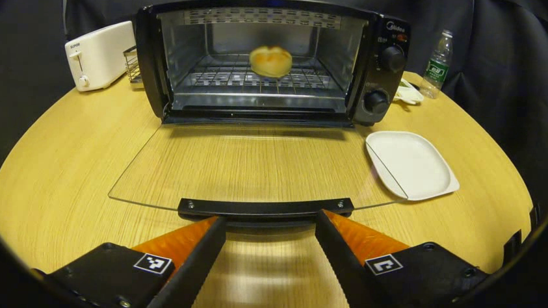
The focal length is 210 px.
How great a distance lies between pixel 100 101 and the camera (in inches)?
12.23

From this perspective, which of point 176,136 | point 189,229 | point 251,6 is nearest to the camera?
point 189,229

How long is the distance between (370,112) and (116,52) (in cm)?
55.6

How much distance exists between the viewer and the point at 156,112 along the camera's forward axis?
24.5 centimetres

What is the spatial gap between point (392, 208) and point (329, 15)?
24.9cm

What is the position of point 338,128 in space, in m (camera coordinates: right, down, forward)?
(0.095, -0.040, 0.293)

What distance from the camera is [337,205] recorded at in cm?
16.3

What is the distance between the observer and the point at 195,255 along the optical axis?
93 mm

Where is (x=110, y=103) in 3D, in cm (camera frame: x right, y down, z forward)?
(-32.8, -9.8, 30.7)

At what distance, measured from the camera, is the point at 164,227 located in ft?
0.556

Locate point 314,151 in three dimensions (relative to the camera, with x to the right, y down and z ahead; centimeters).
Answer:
(5.1, -0.3, 25.9)

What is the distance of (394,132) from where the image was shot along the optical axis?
0.286 metres

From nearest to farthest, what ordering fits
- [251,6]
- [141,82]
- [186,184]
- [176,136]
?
1. [251,6]
2. [186,184]
3. [176,136]
4. [141,82]

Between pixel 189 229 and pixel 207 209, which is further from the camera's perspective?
pixel 207 209

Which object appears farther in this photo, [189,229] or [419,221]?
[419,221]

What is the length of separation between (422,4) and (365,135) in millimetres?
705

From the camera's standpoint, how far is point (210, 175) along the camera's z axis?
22.2 cm

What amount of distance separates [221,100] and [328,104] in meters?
0.146

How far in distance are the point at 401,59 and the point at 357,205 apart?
0.641 ft

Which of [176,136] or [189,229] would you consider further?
[176,136]

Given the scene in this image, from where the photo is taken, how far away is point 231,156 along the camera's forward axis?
0.244 metres

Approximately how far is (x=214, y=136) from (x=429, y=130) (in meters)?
0.365

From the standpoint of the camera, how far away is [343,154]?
25.6 centimetres
